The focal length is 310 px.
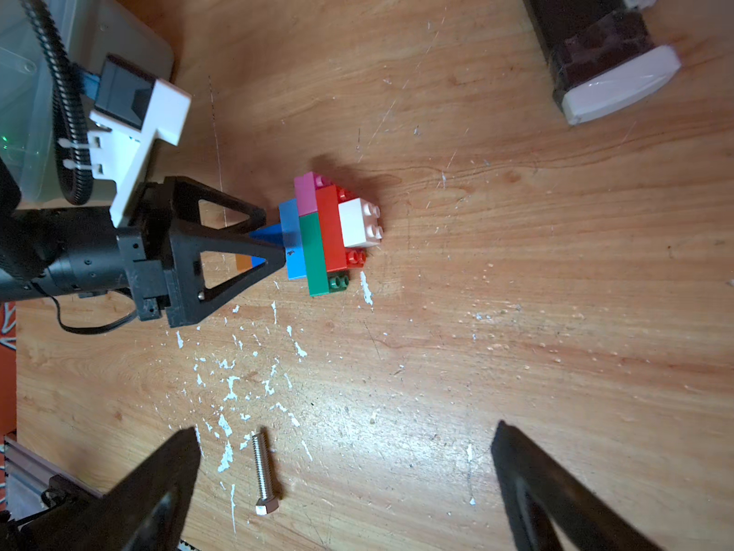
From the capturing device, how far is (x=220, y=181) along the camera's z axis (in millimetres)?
333

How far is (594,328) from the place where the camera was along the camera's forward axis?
8.25 inches

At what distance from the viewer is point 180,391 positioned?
0.365m

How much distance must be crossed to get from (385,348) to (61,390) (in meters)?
0.577

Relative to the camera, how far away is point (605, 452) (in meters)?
0.209

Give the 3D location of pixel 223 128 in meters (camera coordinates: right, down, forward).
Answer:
(-0.161, -0.152, 0.330)

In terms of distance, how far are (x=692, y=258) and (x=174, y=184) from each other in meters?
0.337

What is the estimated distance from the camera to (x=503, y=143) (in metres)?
0.226

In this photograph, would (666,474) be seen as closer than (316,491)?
Yes

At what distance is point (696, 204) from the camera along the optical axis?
7.48 inches

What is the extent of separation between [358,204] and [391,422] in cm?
17.0

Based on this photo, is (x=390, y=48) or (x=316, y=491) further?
(x=316, y=491)

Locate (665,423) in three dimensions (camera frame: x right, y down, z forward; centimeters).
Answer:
(17.7, 8.2, 19.8)

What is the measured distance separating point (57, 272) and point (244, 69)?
252 mm

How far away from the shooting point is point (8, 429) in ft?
1.850

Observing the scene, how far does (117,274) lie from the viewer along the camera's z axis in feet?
0.658

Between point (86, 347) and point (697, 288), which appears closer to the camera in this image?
point (697, 288)

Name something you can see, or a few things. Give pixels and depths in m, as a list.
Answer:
- lego blocks (324, 233): 0.243 m
- grey metal bolt (264, 471): 0.302 m
